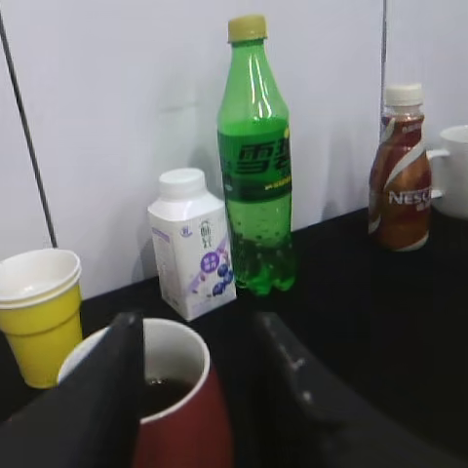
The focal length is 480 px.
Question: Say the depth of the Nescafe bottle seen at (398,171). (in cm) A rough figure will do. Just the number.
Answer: 45

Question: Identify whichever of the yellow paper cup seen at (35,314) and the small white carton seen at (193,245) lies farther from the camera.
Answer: small white carton

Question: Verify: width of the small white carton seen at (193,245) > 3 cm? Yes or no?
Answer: yes

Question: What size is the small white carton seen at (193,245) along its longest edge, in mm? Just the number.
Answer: 125

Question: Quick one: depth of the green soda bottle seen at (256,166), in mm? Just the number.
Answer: 385

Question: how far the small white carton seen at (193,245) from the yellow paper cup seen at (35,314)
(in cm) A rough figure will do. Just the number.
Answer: 13

